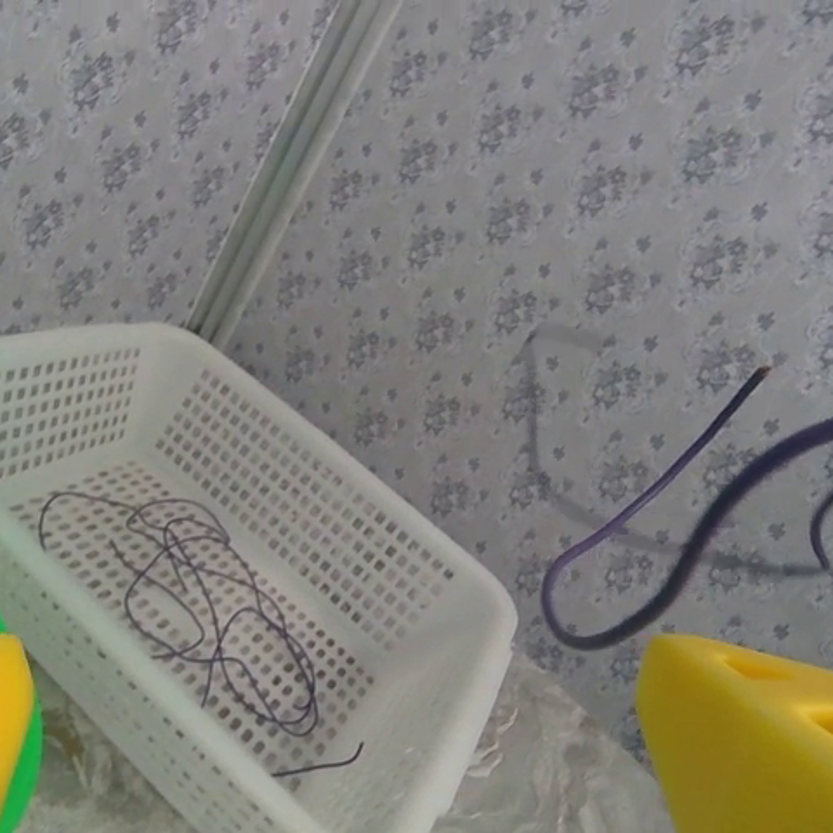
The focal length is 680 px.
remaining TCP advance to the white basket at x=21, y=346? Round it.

13 in forward.

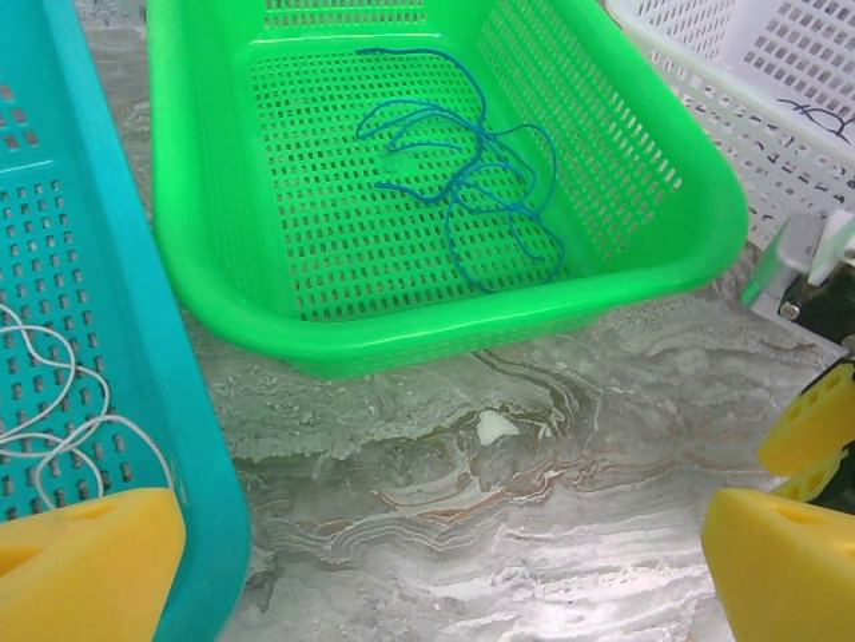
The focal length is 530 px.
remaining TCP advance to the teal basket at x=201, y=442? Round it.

2 in forward.

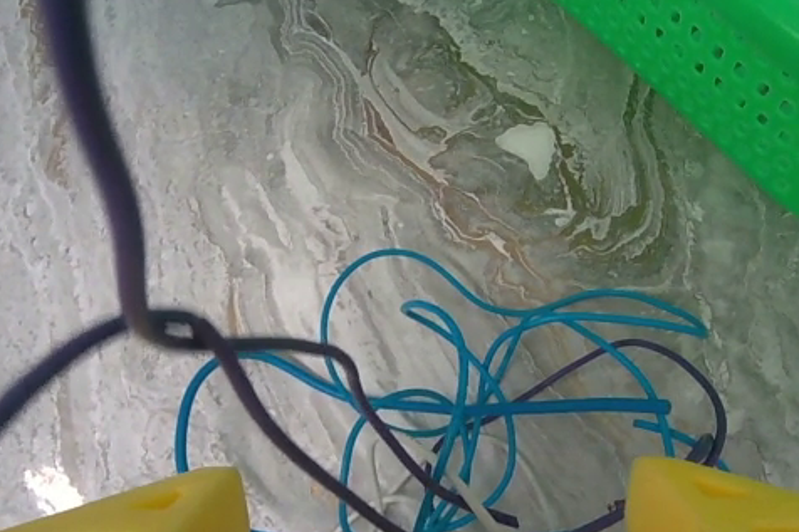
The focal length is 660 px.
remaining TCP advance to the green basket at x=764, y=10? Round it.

2 in forward.

